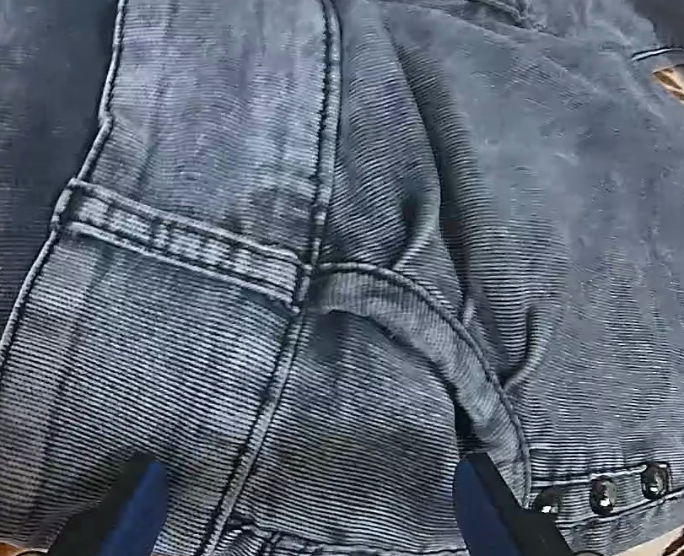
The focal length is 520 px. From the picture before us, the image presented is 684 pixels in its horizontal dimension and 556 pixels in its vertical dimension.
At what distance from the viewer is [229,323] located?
111 millimetres

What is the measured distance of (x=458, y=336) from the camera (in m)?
0.125

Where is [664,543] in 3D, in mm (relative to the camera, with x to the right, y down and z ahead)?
(164, 127, 197)

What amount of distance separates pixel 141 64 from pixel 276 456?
0.105 meters

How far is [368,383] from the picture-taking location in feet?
0.387

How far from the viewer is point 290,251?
120 millimetres

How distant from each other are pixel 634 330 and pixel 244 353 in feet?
0.451

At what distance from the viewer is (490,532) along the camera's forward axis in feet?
0.293

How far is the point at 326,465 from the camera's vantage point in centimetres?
11.1

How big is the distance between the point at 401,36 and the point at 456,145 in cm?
4.4

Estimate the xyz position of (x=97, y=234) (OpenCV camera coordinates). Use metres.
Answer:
(-0.053, -0.010, 0.105)

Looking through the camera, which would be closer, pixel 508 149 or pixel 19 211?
pixel 19 211

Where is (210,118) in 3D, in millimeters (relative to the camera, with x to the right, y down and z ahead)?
(-32, -40, 124)

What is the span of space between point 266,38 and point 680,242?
178 millimetres

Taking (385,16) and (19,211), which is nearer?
(19,211)

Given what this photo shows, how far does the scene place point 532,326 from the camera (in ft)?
0.468

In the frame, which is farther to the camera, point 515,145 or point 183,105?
point 515,145

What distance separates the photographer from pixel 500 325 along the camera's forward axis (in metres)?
0.139

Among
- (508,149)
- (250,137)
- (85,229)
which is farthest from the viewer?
(508,149)

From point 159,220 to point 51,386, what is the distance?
0.143ft

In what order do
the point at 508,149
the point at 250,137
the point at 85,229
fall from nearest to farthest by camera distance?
the point at 85,229, the point at 250,137, the point at 508,149

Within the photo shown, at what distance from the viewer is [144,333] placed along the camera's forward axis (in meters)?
0.104

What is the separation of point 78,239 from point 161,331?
28mm
